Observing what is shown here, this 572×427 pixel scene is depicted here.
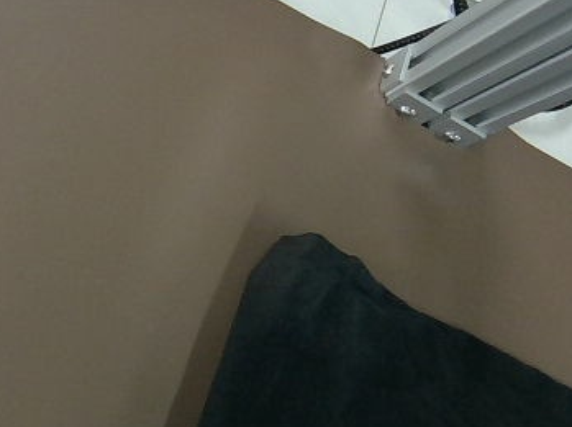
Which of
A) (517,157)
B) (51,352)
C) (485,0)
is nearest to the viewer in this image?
(51,352)

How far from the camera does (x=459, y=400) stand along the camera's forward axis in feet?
1.34

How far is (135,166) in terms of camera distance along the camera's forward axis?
1.182 feet

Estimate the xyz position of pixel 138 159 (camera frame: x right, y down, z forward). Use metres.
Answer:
(-0.071, -0.026, 0.362)

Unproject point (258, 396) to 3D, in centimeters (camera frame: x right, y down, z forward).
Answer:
(-1.3, 8.4, 35.3)

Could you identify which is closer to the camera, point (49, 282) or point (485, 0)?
point (49, 282)

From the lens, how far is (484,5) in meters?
0.37

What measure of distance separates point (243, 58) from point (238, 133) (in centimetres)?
4.3

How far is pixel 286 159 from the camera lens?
0.40 meters

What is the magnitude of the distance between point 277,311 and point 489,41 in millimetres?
162

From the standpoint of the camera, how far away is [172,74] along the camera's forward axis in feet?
1.25

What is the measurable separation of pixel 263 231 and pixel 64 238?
99mm

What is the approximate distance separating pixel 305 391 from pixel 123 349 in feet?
0.29

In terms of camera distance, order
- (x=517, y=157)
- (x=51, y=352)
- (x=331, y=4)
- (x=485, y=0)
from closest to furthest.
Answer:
(x=51, y=352), (x=485, y=0), (x=517, y=157), (x=331, y=4)

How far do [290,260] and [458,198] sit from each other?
0.12 metres

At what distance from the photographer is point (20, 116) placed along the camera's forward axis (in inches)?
13.42

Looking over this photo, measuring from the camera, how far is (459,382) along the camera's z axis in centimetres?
41.1

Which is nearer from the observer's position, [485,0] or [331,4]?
[485,0]

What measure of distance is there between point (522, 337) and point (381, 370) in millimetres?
101

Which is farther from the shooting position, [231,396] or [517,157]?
[517,157]

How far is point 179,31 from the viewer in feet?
1.27

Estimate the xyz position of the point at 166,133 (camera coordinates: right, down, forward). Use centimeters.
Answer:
(-5.9, -3.9, 37.1)

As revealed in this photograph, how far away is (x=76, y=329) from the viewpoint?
330 millimetres
